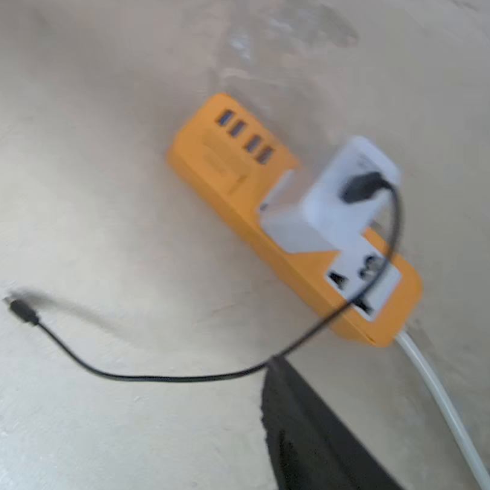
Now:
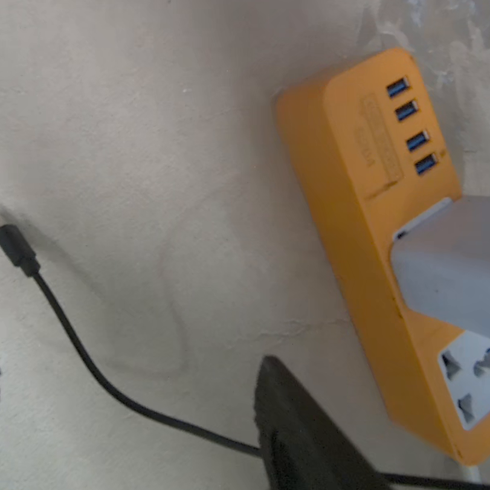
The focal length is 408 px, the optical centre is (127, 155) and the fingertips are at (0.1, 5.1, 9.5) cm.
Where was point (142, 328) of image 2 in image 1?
[126, 336]
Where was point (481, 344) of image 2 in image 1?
[358, 256]
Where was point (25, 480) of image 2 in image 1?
[81, 462]
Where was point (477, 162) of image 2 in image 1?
[335, 127]
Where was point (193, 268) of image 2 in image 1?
[147, 284]
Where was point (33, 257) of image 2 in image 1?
[35, 314]
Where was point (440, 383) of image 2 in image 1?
[335, 296]
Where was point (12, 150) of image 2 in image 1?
[9, 256]
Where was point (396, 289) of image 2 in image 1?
[273, 244]
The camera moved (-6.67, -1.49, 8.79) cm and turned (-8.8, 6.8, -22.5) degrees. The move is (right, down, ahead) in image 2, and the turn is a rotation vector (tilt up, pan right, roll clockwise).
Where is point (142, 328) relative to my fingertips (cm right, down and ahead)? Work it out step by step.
Same point in image 1: (126, 336)
Lens distortion: small
Corrected for the turn = (126, 336) rotated by (8.8, -6.8, 22.5) degrees = (25, 246)
Disparity in x = 25 - 142 = -117 px
Pixels from centre = 25 - 127 = -102 px
Depth = (focal length * move right - pixels from centre * move ahead) / disparity = (408 * (-6.67) - (-102) * 8.79) / (-117) = (-2721.36 - (-896.58)) / (-117) = -1824.78 / (-117) = 15.6 cm
Right of the camera: about 0.6 cm
Down from the camera: about 6.2 cm
From the fingertips = (right, down, depth) - fingertips = (0.6, 6.2, 15.6) - (0.1, 5.1, 9.5) = (0.5, 1.1, 6.1) cm
If I closed now, would that point be between the fingertips? no
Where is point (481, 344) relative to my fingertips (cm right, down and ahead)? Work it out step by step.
Same point in image 1: (358, 256)
Lens distortion: small
Corrected for the turn = (358, 256) rotated by (8.8, -6.8, 22.5) degrees = (253, 254)
Disparity in x = 253 - 481 = -228 px
Pixels from centre = 253 - 127 = 126 px
Depth = (focal length * move right - pixels from centre * move ahead) / disparity = (408 * (-6.67) - 126 * 8.79) / (-228) = (-2721.36 - 1107.54) / (-228) = -3828.9 / (-228) = 16.8 cm
Right of the camera: about 14.6 cm
Down from the camera: about 7.3 cm
From the fingertips = (right, down, depth) - fingertips = (14.6, 7.3, 16.8) - (0.1, 5.1, 9.5) = (14.5, 2.2, 7.3) cm
If I closed now, would that point be between the fingertips? no
